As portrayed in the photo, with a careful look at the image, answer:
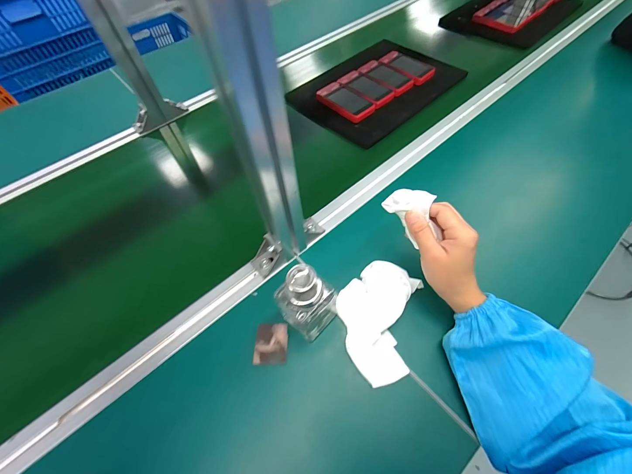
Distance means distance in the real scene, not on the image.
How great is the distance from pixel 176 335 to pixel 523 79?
0.82 m

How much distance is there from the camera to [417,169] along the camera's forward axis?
54.6 centimetres

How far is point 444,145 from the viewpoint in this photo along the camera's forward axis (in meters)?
0.54

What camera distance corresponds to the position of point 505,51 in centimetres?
69.3

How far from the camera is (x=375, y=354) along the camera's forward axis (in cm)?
33.7

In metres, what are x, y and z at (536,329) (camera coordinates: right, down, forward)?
(0.221, 0.092, 0.285)

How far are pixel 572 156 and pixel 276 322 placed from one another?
0.58 meters

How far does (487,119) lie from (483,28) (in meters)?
0.37

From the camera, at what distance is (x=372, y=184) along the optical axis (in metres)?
0.48

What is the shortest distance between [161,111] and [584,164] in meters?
0.80

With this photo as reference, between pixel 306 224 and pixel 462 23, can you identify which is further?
pixel 462 23

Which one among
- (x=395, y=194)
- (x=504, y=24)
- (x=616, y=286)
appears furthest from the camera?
(x=616, y=286)

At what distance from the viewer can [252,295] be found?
1.281 feet

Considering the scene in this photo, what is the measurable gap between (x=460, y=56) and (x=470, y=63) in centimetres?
3.9

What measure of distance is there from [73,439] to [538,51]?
109.6 cm

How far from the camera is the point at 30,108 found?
68.7cm

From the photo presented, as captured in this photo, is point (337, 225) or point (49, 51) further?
point (49, 51)

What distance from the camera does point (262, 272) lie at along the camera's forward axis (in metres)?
0.41

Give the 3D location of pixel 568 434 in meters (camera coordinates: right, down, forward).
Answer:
(0.222, 0.175, 0.251)

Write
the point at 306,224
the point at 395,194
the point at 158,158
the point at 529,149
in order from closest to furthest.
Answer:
the point at 395,194
the point at 306,224
the point at 529,149
the point at 158,158

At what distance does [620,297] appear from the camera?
1.05 metres

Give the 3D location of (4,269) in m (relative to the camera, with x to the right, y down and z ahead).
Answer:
(-0.501, 0.053, 0.457)
